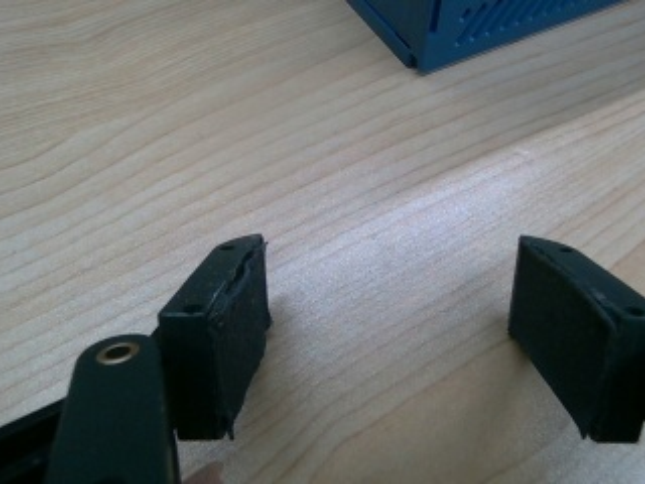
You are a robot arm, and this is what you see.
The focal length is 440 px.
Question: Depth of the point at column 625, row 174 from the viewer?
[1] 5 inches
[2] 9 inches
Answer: 1

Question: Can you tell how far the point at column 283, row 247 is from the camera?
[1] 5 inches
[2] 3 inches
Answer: 1

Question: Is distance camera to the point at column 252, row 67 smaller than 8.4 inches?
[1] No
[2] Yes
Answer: 2

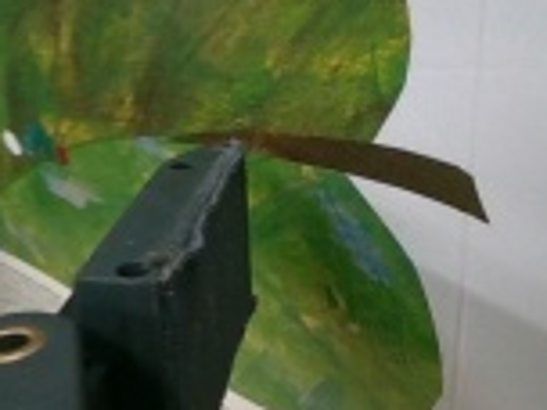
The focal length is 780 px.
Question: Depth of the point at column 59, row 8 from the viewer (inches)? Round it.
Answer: 5 inches.

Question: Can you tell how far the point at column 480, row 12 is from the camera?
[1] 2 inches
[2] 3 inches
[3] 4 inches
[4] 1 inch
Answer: 2

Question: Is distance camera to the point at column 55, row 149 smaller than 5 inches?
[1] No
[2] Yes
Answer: 1

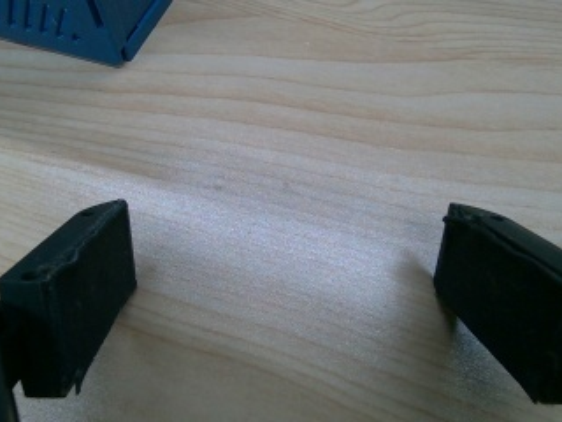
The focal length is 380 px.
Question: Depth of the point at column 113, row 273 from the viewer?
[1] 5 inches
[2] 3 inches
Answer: 2

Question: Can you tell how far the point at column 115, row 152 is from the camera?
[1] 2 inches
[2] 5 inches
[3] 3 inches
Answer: 2

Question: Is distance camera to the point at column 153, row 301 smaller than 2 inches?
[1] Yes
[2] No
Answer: 2

